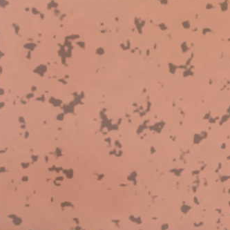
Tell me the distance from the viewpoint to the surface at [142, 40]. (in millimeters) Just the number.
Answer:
160
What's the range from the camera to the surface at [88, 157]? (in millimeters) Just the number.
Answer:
164
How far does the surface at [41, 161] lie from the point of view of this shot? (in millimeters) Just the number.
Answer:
161
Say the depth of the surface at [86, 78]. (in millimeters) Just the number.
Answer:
159
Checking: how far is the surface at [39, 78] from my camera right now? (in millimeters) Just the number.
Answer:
156
